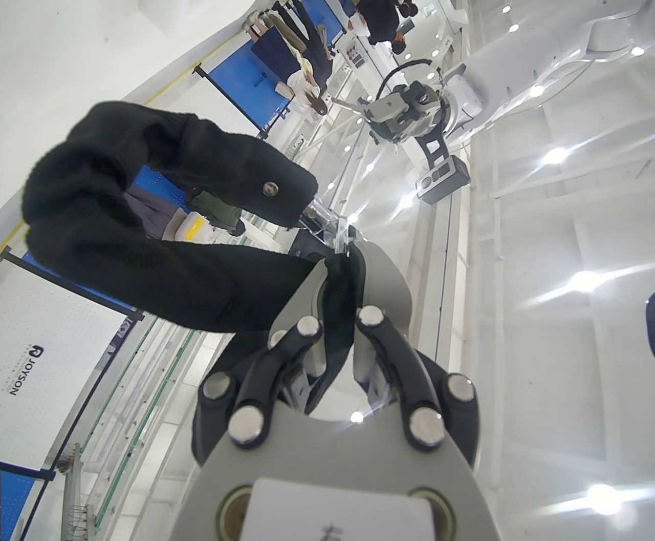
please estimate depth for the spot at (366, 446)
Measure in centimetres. 5.2
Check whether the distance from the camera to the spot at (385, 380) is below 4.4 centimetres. Nope.
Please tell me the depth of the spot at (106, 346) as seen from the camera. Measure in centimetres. 209.5
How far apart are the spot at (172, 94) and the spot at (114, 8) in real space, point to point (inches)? 137.7
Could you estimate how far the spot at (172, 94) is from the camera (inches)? 108.9
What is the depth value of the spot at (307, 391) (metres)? 0.085
